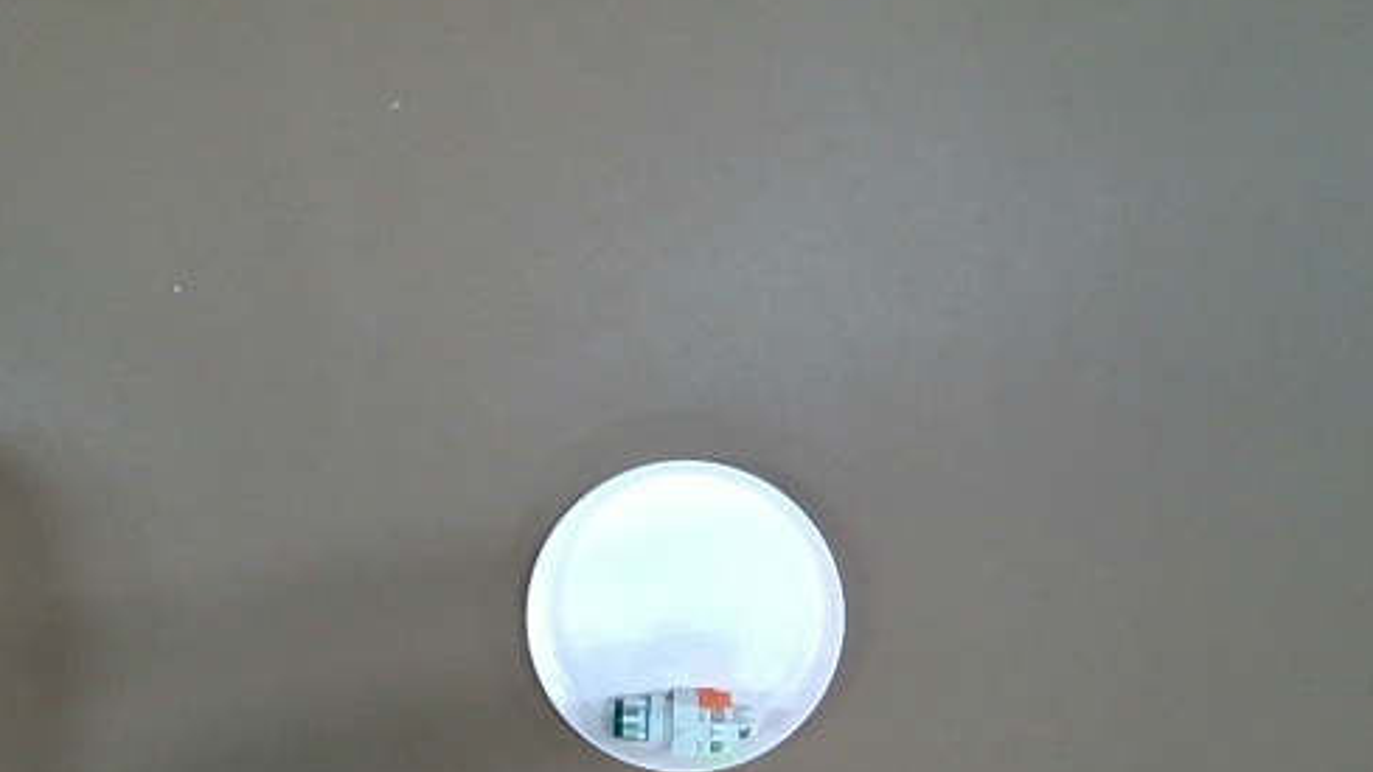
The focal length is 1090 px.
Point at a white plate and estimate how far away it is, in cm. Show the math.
Pixel: (683, 576)
Edges: (574, 506), (796, 729)
Size in the image = √((796 - 574)² + (729 - 506)²) = 315 px
Actual size ≈ 18.5 cm
Depth = focal length · actual size / size in the image = 1090 · 18.5 / 315 = 64.0 cm
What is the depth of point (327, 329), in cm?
63.9
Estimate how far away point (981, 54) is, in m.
0.61
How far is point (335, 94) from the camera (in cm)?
62.6
